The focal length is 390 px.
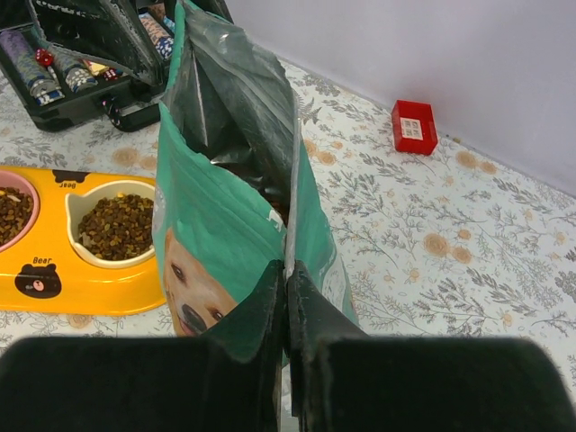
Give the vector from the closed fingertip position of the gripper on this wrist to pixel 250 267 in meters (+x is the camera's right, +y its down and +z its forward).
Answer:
(-0.015, 0.002, 0.016)

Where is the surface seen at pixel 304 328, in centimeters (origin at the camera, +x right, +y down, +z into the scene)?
(0.4, 2.4, 8.2)

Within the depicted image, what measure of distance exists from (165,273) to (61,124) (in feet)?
1.586

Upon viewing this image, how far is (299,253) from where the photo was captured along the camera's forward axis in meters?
0.154

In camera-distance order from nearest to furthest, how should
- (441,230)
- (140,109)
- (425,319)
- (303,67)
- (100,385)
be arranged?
(100,385), (425,319), (441,230), (140,109), (303,67)

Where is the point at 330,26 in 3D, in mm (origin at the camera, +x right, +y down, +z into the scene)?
(77, -343, 705)

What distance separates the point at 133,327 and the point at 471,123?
643 millimetres

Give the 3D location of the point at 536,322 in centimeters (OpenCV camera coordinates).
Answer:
(34.8, 14.9, 53.6)

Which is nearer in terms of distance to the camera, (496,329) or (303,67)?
(496,329)

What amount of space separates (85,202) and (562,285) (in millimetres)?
689

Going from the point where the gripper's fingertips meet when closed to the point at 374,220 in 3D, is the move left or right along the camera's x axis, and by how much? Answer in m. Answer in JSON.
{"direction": "right", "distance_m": 0.134}

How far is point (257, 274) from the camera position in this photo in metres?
0.163

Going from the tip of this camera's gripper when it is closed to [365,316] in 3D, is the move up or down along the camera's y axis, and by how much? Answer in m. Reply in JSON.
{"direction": "down", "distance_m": 0.113}

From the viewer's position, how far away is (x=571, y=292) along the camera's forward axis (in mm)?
569

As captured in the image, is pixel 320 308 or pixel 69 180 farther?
pixel 69 180

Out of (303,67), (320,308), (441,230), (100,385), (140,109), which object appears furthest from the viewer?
(303,67)

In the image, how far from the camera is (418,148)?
2.212 ft

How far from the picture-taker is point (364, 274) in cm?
54.7

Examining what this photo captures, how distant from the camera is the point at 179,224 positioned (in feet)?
0.642

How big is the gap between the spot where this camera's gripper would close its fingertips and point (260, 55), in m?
0.105

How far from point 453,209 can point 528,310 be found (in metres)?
0.184

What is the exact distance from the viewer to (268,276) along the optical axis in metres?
0.121

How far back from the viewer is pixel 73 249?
0.466 meters

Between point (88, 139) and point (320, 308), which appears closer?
point (320, 308)

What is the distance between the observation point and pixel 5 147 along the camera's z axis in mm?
592

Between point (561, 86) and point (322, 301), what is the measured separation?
66.7 cm

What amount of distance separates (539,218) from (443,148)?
7.70 inches
